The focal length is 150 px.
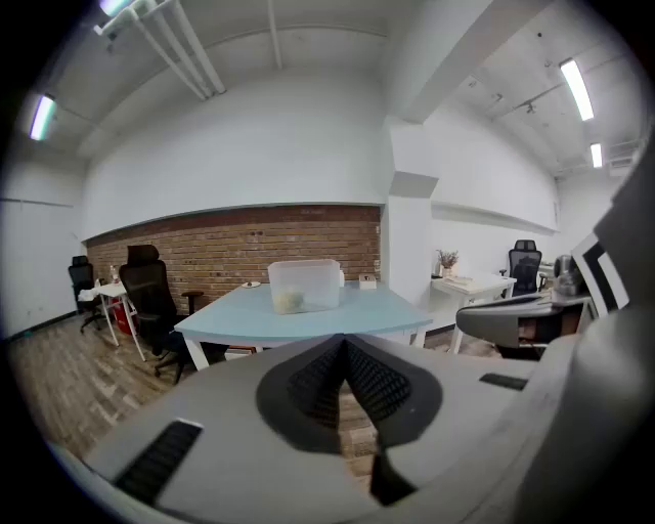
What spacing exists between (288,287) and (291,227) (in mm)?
701

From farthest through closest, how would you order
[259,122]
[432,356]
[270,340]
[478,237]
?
[478,237]
[259,122]
[270,340]
[432,356]

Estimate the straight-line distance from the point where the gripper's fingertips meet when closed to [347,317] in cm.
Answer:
60.8

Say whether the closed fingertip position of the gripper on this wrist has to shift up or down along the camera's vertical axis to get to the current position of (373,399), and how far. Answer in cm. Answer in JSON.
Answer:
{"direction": "down", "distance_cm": 2.7}

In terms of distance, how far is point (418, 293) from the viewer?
1.242 meters

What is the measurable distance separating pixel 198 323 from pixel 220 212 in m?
1.027

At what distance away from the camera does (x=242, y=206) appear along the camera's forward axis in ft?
3.553

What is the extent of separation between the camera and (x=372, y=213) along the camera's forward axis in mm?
1331

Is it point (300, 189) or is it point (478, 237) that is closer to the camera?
point (300, 189)

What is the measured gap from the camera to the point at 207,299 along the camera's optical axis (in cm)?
120.7

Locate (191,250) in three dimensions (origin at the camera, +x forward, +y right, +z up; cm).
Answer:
(114.7, -136.4, 7.7)

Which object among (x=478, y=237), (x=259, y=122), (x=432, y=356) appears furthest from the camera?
(x=478, y=237)

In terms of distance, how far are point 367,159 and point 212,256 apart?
1.621m

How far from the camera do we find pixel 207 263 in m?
1.182

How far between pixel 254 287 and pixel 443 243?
6.148ft

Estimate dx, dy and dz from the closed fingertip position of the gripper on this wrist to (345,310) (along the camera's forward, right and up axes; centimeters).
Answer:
(64.0, 4.0, -21.0)

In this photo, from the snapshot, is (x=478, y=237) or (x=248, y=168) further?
(x=478, y=237)

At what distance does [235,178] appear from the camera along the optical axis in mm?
1038

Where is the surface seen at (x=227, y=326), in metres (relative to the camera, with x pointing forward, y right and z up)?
(0.553, -0.467, -0.297)

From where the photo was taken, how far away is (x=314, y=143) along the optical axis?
1091 millimetres

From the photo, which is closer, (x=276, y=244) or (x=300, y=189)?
(x=300, y=189)

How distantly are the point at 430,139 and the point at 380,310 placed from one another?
1707mm

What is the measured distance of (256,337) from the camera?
1.694 feet

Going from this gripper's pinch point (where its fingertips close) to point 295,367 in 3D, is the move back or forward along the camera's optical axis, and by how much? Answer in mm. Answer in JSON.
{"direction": "back", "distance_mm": 47}

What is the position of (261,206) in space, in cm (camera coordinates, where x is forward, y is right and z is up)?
(113.2, -59.7, 42.0)

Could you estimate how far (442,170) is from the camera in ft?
4.031

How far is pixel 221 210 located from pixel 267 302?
3.003ft
